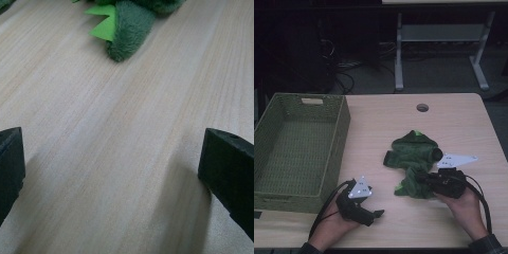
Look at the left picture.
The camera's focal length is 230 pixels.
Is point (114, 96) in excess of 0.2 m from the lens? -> Nope.
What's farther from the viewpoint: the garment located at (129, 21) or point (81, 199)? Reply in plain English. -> Comparing how far the garment located at (129, 21) and point (81, 199) are from the camera, the farther is the garment located at (129, 21).
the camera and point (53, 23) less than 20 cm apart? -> Yep.
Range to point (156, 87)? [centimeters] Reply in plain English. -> Point (156, 87) appears at a camera distance of 13.0 cm.
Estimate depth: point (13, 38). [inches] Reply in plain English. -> In this image, the depth of point (13, 38) is roughly 5.3 in.
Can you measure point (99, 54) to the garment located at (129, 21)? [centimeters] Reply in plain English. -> The garment located at (129, 21) lies at a distance from point (99, 54) of about 2.5 cm.
